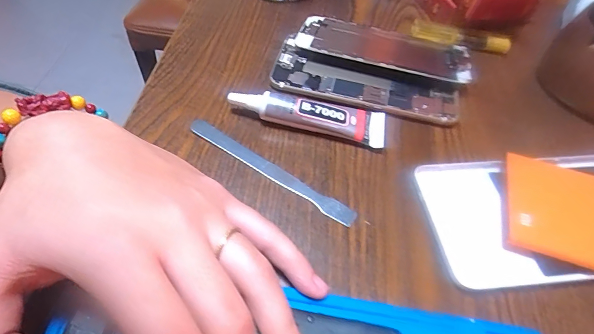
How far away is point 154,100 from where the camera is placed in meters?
0.246

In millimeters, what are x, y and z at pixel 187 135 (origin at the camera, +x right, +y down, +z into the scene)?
(-72, -21, 230)

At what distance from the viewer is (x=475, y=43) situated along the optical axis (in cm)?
30.6

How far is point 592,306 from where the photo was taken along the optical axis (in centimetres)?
18.9

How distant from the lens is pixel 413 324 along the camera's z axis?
0.561ft

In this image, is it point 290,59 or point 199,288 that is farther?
point 290,59

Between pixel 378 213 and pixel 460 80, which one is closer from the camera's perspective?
pixel 378 213

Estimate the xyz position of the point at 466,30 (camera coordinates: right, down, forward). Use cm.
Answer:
(14.2, -11.4, 31.1)

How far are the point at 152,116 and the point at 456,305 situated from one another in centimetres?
21.4

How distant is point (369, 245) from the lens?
198mm

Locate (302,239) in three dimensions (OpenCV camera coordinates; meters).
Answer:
(0.003, 0.040, 0.195)

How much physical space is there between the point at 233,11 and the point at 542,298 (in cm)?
30.6

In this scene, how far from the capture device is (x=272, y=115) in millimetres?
232

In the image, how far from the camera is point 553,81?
28.2 centimetres

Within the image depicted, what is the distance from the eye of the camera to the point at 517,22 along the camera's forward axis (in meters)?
0.328

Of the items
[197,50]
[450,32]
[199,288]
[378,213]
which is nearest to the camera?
[199,288]

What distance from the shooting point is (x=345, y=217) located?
0.672 feet

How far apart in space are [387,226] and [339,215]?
0.028 m

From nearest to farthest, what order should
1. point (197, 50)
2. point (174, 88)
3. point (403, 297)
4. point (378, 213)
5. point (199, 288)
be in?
point (199, 288), point (403, 297), point (378, 213), point (174, 88), point (197, 50)

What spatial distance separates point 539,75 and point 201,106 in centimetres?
26.1

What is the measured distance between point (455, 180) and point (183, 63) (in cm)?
21.2

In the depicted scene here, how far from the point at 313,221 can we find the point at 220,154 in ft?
0.238

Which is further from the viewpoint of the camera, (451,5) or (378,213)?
(451,5)
